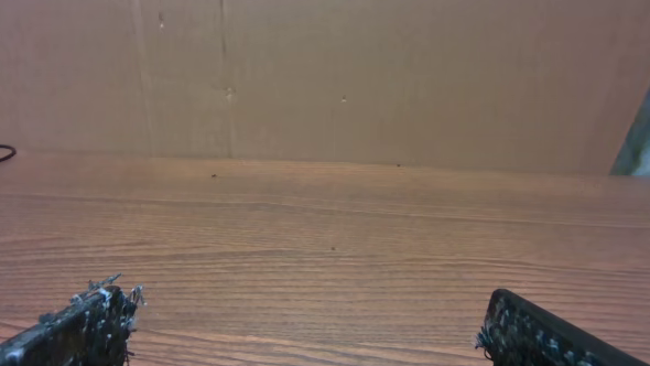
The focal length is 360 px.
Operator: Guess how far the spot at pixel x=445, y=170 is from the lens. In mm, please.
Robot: About 625 mm
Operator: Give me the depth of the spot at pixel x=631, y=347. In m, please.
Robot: About 0.310 m
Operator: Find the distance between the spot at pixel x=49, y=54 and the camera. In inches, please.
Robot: About 22.5 in
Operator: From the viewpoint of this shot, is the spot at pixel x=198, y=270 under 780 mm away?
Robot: Yes
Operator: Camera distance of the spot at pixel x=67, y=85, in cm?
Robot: About 59.2 cm
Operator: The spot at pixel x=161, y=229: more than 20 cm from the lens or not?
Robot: Yes
